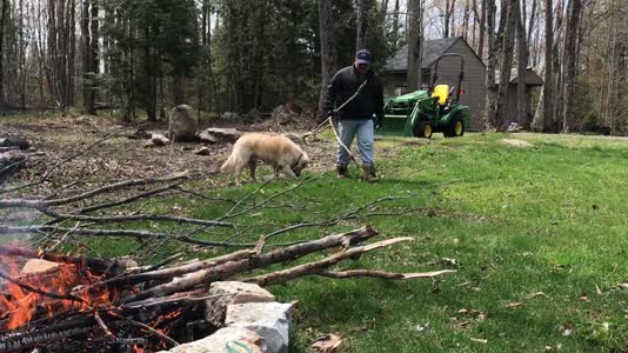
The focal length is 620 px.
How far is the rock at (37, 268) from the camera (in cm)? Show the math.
Edge pixels: (21, 268), (61, 265)
Actual size ~ 26.2 cm
Size in pixels = sqrt((61 - 21)**2 + (268 - 265)**2) = 40 px
Distance from the camera = focal length * actual size / size in pixels = 620 * 26.2 / 40 = 406.1 cm
